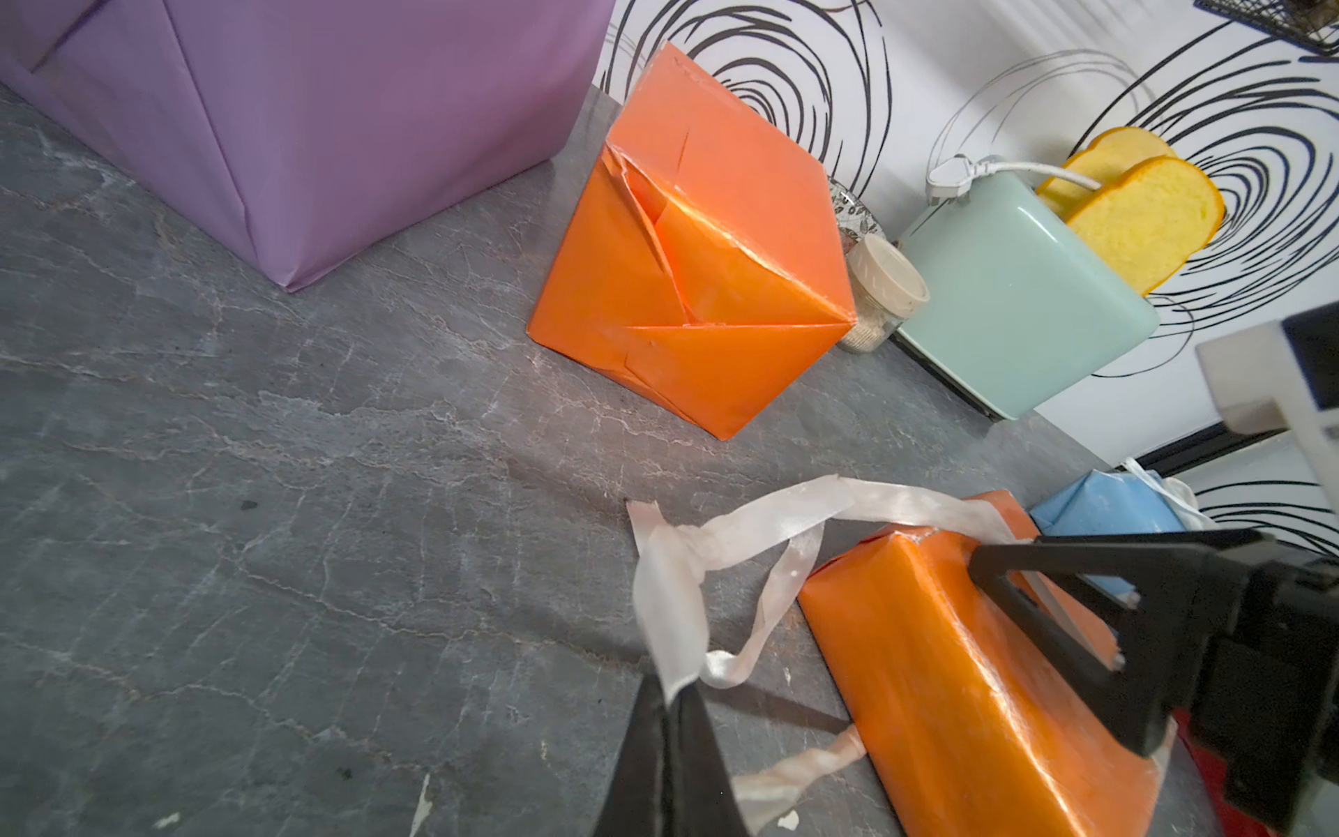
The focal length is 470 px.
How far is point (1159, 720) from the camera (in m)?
0.153
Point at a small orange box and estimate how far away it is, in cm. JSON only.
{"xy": [694, 298], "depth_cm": 22.3}
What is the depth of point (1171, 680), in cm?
14.9
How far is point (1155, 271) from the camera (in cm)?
42.8
